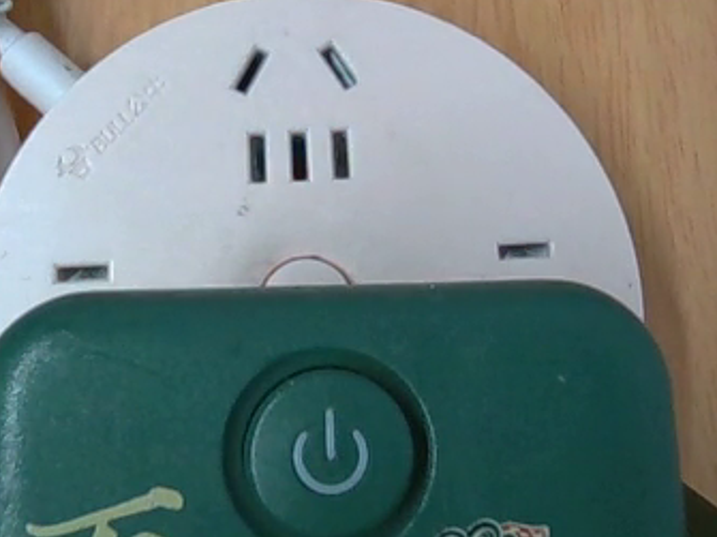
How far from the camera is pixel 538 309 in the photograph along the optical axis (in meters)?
0.067

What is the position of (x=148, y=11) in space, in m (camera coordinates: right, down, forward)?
(-0.042, -0.051, 0.162)

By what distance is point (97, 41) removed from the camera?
0.161 metres

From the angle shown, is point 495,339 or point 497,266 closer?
point 495,339

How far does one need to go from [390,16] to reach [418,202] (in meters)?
0.031

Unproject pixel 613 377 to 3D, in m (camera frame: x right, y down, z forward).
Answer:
(0.020, 0.008, 0.067)

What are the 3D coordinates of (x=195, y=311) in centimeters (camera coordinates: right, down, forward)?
(-1.3, 0.3, 6.6)

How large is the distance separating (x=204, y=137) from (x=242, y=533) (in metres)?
0.077

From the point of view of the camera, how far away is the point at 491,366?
6.6cm

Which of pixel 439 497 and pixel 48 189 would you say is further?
pixel 48 189

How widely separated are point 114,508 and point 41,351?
0.013m

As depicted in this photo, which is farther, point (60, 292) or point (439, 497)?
point (60, 292)

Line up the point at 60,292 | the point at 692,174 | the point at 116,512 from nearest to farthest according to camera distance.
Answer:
1. the point at 116,512
2. the point at 60,292
3. the point at 692,174

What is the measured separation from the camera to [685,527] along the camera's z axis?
0.069m

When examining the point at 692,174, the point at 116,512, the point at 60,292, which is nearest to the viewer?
the point at 116,512

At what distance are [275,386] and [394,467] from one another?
11 mm

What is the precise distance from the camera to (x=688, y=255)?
158mm

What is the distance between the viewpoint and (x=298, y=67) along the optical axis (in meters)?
0.130

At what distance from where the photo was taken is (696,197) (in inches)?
6.30

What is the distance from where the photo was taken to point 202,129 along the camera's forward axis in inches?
5.01

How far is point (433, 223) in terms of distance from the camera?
12.7 centimetres

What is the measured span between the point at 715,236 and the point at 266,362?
0.394ft

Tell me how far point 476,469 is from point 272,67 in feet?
0.272
